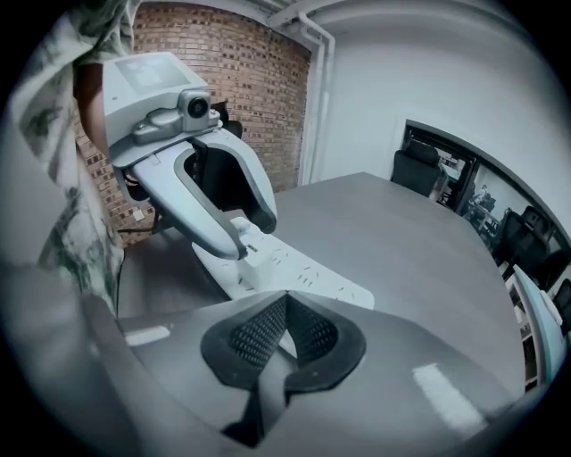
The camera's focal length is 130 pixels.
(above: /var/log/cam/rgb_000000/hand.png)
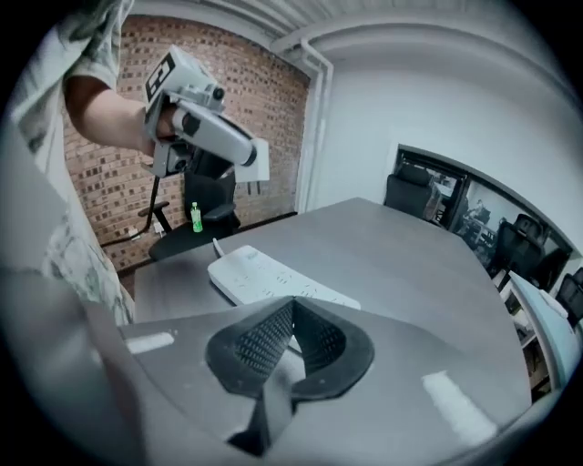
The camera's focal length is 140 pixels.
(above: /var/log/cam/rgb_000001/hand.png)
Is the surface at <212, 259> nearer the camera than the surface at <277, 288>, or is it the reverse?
the surface at <277, 288>
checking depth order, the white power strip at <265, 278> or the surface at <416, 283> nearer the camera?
the white power strip at <265, 278>
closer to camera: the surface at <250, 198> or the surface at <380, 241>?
the surface at <380, 241>
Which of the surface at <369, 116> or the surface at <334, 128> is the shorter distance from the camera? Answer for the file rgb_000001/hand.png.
the surface at <369, 116>
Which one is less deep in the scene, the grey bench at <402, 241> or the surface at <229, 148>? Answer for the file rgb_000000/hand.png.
the surface at <229, 148>
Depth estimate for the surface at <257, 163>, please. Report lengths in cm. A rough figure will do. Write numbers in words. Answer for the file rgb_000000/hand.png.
twelve centimetres
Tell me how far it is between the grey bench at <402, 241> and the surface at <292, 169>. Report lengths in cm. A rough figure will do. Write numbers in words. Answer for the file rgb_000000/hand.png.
one hundred ninety-eight centimetres
